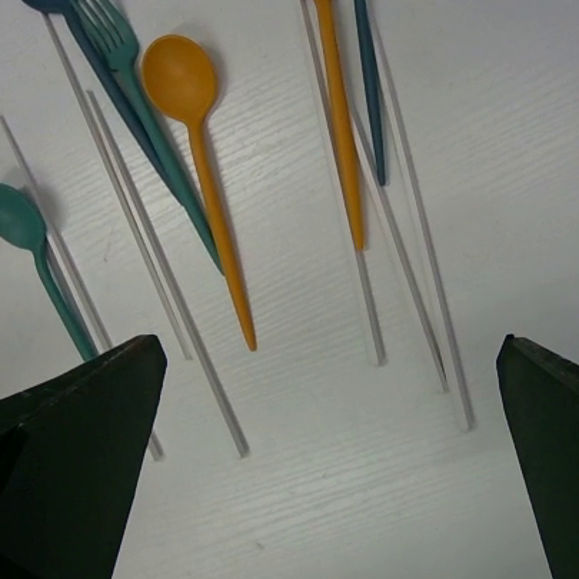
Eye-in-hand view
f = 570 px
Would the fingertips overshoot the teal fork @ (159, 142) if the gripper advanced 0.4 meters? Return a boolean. True
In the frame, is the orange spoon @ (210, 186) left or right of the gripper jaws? Left.
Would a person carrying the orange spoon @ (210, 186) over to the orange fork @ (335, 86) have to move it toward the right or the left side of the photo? Right.
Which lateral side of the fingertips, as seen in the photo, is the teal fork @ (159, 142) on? Left.
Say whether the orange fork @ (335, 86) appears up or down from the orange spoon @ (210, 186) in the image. Up.
